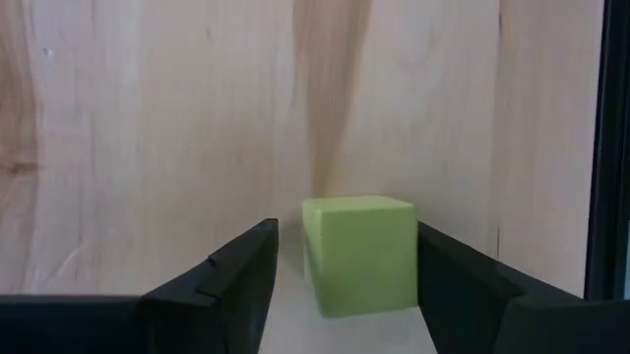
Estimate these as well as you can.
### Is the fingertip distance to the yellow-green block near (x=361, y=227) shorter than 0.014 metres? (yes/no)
No.

